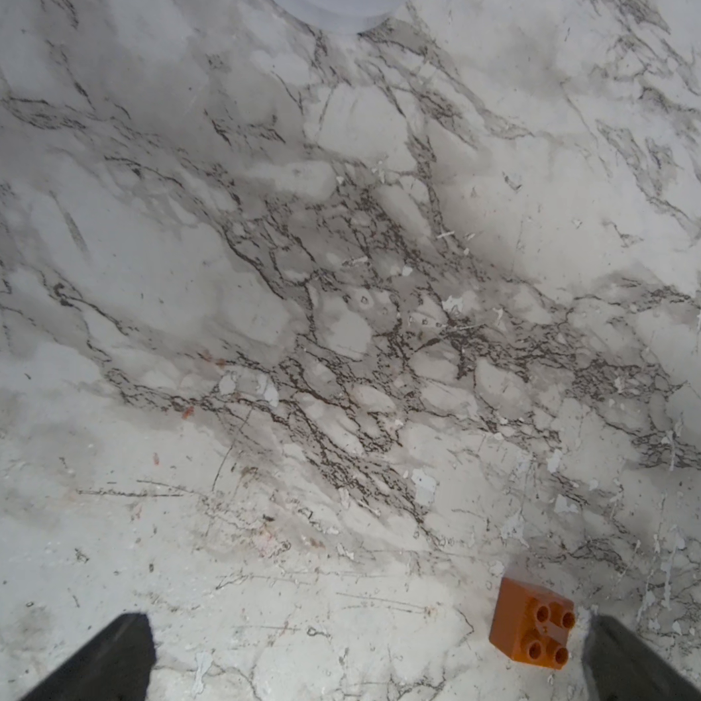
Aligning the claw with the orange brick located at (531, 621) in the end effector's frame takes 8 cm right and 11 cm down.
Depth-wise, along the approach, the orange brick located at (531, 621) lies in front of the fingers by 8 cm.
